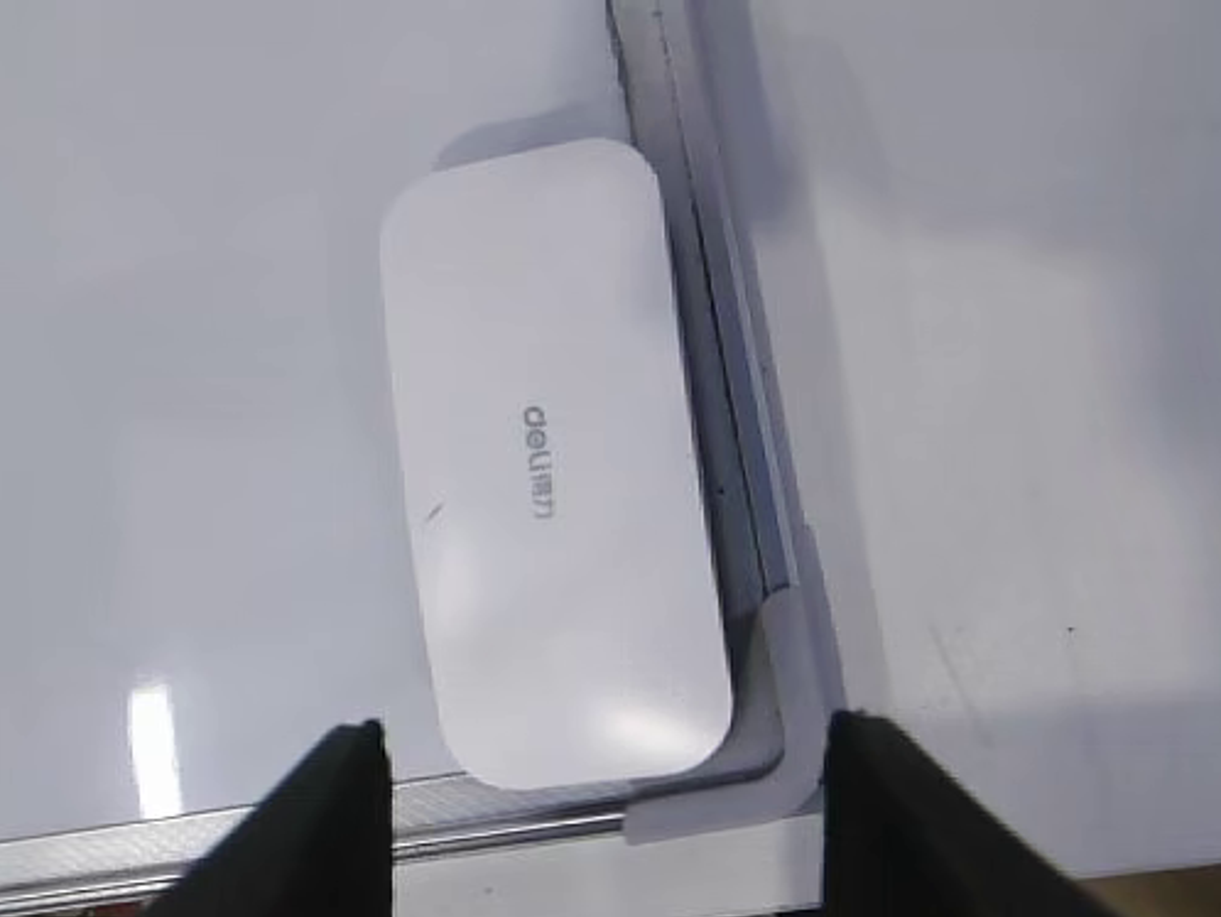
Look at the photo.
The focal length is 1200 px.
[request] Planning a pinch grasp on the white rounded plastic eraser: how wide is it, in mm?
[reply] 60 mm
[request] Length of the white rounded plastic eraser (longest side), in mm?
[reply] 130 mm
[request] I want to know how far the white rounded plastic eraser is from the camera. Answer in mm.
[reply] 239 mm
